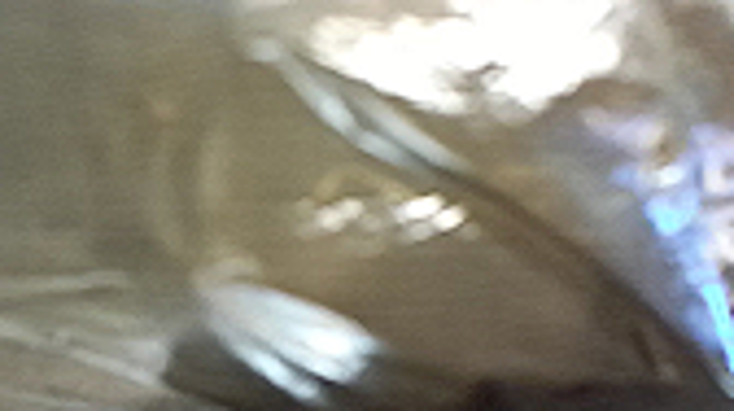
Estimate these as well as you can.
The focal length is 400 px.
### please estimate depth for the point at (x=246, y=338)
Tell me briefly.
Estimated at 15.2 centimeters.

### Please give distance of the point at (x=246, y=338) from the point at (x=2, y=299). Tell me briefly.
Somewhere around 7.5 centimeters.

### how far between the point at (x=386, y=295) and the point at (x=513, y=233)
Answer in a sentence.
They're about 6.0 centimeters apart.

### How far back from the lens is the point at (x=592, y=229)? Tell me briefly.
Depth: 17.2 centimeters.

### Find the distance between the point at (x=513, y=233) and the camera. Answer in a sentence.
Its depth is about 16.9 centimeters.

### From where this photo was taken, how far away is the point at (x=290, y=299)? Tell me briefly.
About 15.5 centimeters.

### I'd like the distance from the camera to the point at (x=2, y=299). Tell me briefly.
Estimated at 11.7 centimeters.

